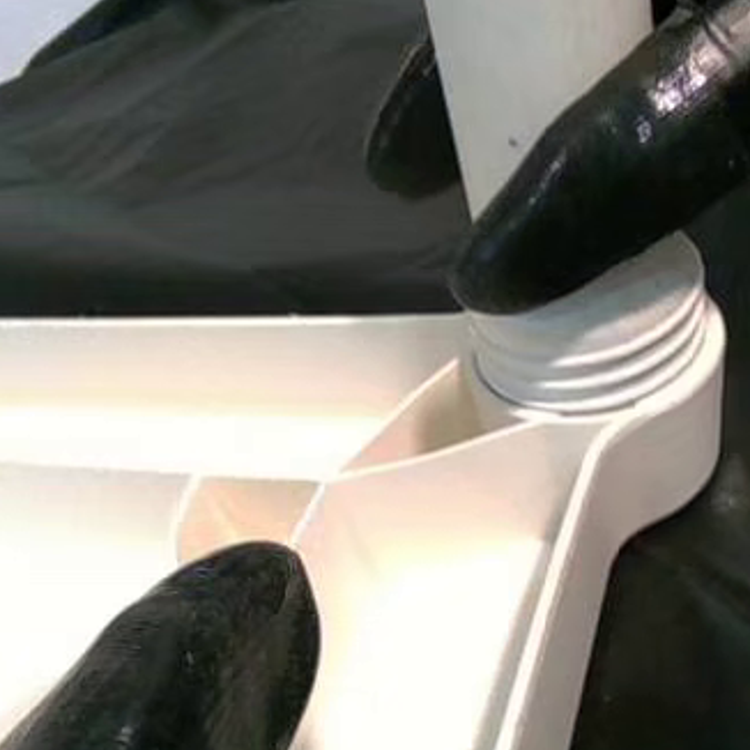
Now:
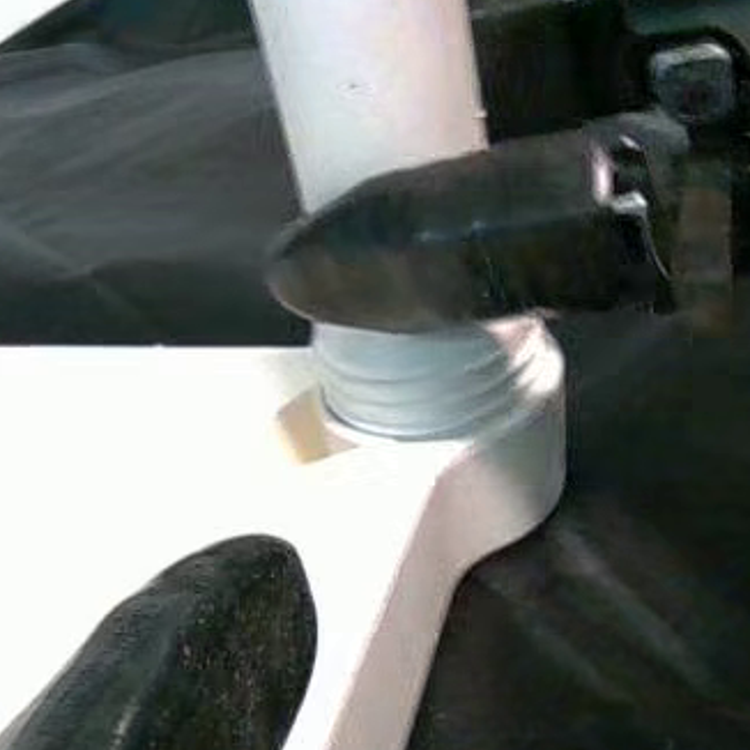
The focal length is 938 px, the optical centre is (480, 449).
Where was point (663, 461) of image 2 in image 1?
out of view
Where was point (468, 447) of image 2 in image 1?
[625, 417]
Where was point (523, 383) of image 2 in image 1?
[680, 347]
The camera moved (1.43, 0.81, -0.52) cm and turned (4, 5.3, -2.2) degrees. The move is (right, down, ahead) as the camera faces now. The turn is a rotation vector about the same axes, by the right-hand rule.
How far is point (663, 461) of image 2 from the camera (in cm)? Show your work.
Match in image 1: out of view, so can't triangulate
Depth ≈ 24.0 cm
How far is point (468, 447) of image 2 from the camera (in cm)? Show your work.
Match in image 1: (625, 417)
Lens distortion: small
Without the rotation = (625, 417) rotated by (-4, -5.3, 2.2) degrees = (537, 486)
Disparity in x = 537 − 468 = 69 px
Pixels from centre = 537 − 480 = 57 px
Depth = (focal length × move right − pixels from centre × move ahead) ÷ disparity = (938 × 1.43 − 57 × (-0.52)) ÷ 69 = (1341.34 − (-29.64)) ÷ 69 = 1370.98 ÷ 69 = 19.9 cm
